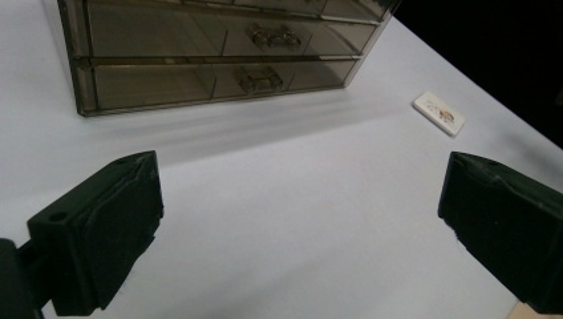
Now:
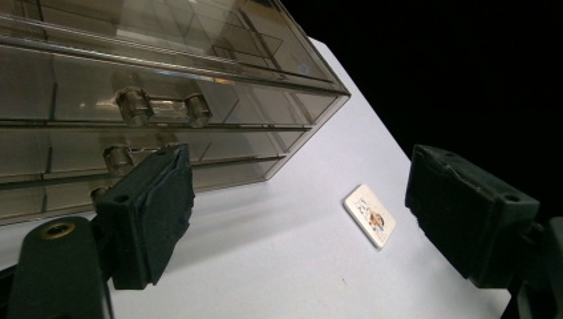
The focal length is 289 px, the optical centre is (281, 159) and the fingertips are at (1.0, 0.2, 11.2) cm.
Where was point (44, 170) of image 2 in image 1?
[218, 53]
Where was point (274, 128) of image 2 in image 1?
[351, 23]
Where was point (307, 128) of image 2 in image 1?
[376, 24]
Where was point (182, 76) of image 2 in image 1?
out of view
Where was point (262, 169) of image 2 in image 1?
[342, 74]
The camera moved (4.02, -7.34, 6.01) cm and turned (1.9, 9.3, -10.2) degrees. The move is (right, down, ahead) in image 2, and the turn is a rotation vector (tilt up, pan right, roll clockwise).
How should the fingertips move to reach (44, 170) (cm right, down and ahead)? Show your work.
Same point in image 1: (218, 53)
Lens distortion: small
Corrected for the turn = (218, 53) rotated by (-1.9, -9.3, 10.2) degrees = (188, 45)
Parallax in x = 188 - 44 = 144 px
Pixels from centre = 188 - 281 = -93 px
Depth = (focal length × move right - pixels from centre × move ahead) / parallax = (289 × 4.02 - (-93) × 6.01) / 144 = (1161.78 - (-558.93)) / 144 = 1720.71 / 144 = 11.9 cm
Right of the camera = (x - centre x) × depth / focal length = (44 - 281) × 11.9 / 289 = -9.8 cm
Down from the camera = (y - centre y) × depth / focal length = (170 - 159) × 11.9 / 289 = 0.5 cm
From the fingertips = (right, down, depth) - fingertips = (-9.8, 0.5, 11.9) - (1.0, 0.2, 11.2) = (-10.8, 0.3, 0.7) cm
Would closing now pinch that exact spot? no
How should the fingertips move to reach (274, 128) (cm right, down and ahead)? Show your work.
Same point in image 1: (351, 23)
Lens distortion: small
Corrected for the turn = (351, 23) rotated by (-1.9, -9.3, 10.2) degrees = (323, 48)
Parallax in y = 48 - 128 = -80 px
Pixels from centre = 48 - 159 = -111 px
Depth = (focal length × move down - pixels from centre × move ahead) / parallax = (289 × (-7.34) - (-111) × 6.01) / (-80) = (-2121.26 - (-667.11)) / (-80) = -1454.15 / (-80) = 18.2 cm
Right of the camera = (x - centre x) × depth / focal length = (274 - 281) × 18.2 / 289 = -0.4 cm
Down from the camera = (y - centre y) × depth / focal length = (128 - 159) × 18.2 / 289 = -2.0 cm
From the fingertips = (right, down, depth) - fingertips = (-0.4, -2.0, 18.2) - (1.0, 0.2, 11.2) = (-1.4, -2.2, 7.0) cm
Would closing now pinch that exact spot? no
